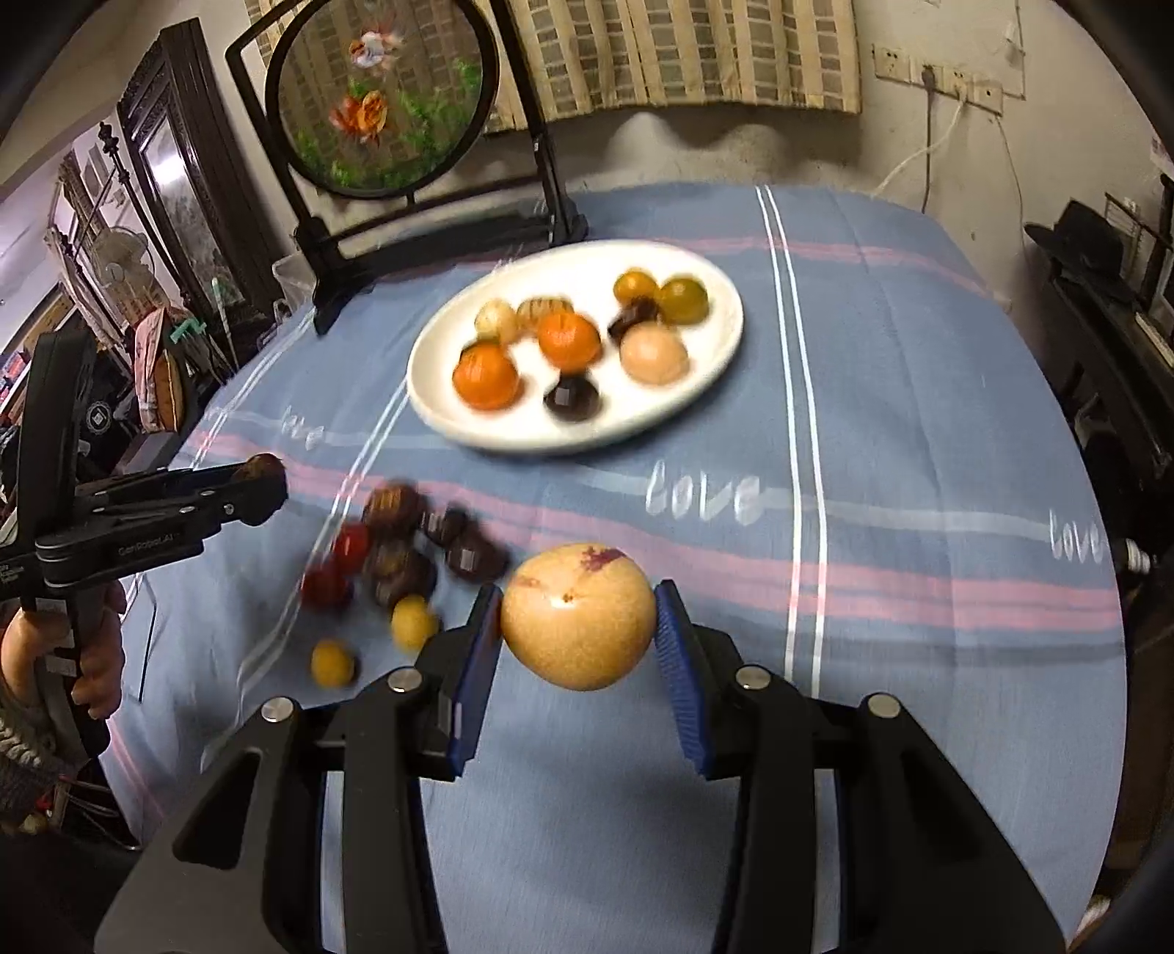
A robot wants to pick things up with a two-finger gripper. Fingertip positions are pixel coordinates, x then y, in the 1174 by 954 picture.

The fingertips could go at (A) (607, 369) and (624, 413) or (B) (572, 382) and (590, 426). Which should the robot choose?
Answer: B

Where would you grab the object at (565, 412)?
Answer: [[537, 423], [608, 385]]

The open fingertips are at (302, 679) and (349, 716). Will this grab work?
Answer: No

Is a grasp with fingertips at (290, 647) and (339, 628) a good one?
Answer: No

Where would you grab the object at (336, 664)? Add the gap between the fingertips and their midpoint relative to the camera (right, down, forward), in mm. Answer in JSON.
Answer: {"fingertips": [[327, 704], [351, 630]], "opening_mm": 48, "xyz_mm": [-139, 107, 215]}

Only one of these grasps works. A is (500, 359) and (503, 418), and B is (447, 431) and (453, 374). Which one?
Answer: A

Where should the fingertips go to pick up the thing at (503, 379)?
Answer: [[444, 398], [544, 382]]

